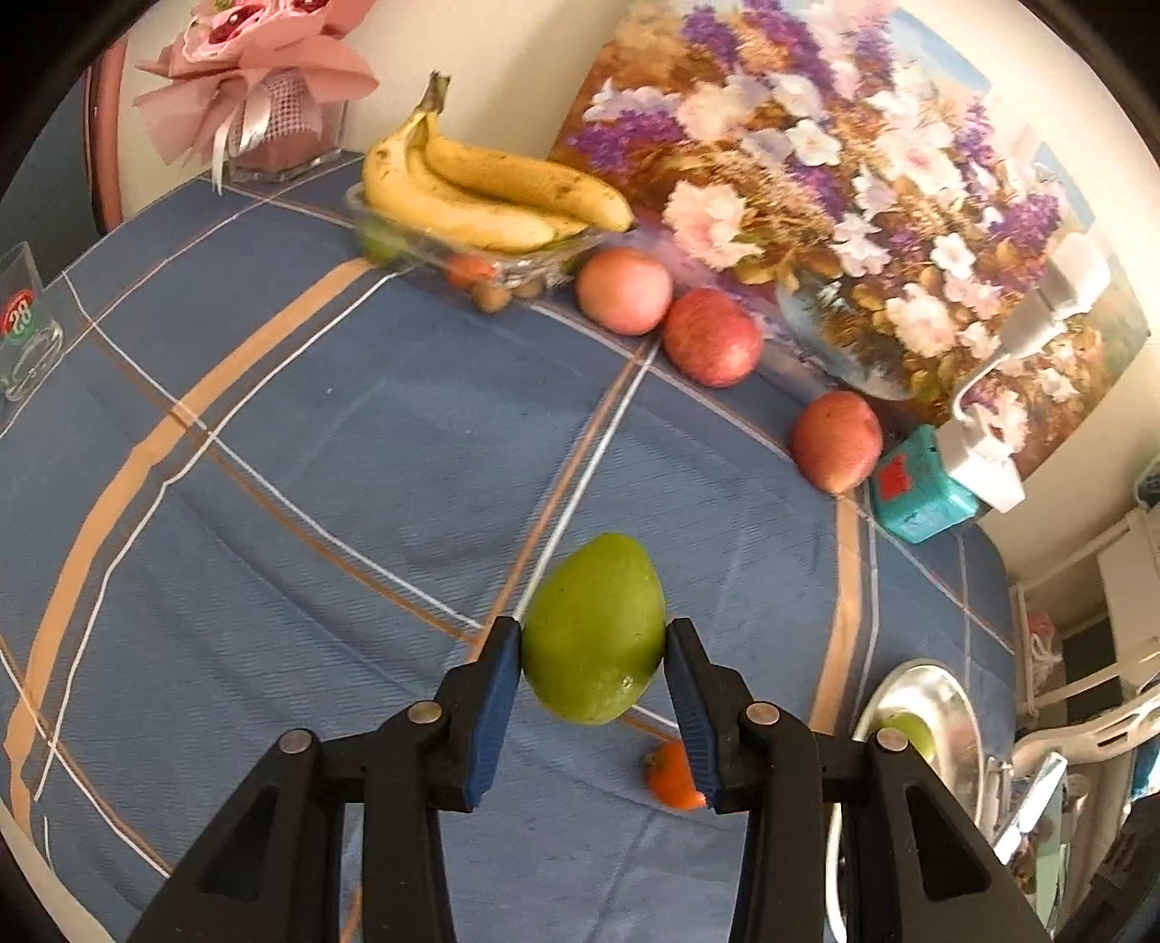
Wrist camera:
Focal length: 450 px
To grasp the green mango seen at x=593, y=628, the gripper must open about 1.4 inches.
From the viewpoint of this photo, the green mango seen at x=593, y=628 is 4.0 inches away.
